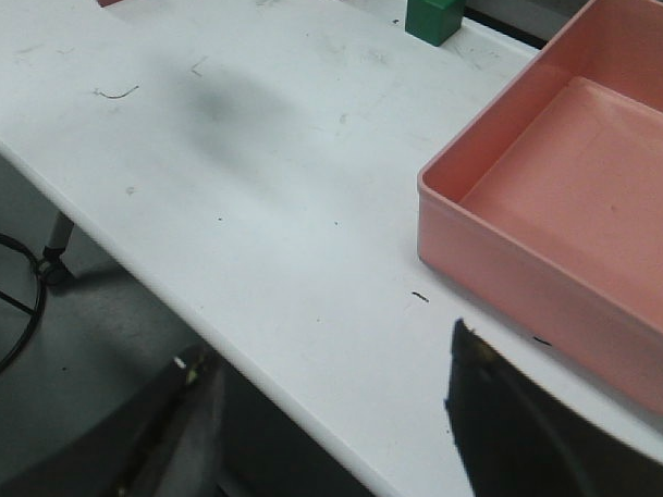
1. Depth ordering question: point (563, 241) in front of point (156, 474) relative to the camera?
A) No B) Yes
A) No
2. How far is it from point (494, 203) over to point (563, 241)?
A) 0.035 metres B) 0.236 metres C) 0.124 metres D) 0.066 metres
D) 0.066 metres
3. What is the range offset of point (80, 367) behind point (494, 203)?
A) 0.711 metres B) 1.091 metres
A) 0.711 metres
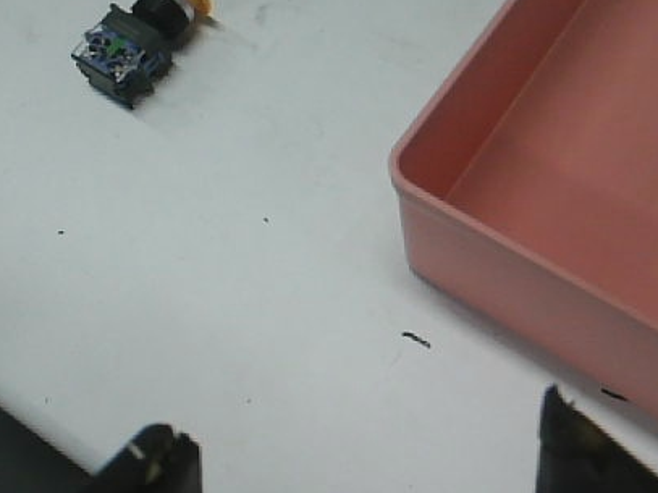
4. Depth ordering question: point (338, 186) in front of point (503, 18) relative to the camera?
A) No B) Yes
A) No
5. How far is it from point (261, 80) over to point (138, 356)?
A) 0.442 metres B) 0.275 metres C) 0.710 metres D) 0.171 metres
D) 0.171 metres
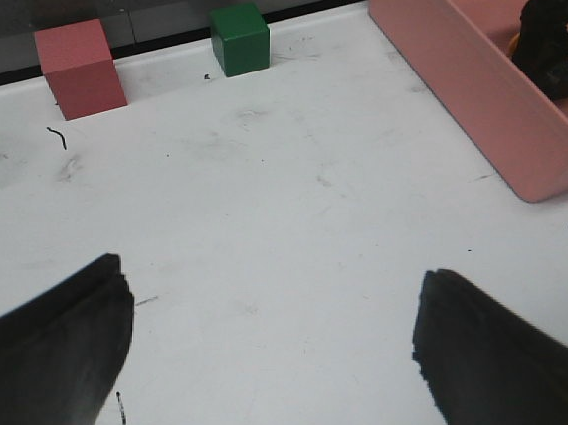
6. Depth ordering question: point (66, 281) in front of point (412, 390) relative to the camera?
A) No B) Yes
B) Yes
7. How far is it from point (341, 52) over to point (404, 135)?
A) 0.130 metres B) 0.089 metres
A) 0.130 metres
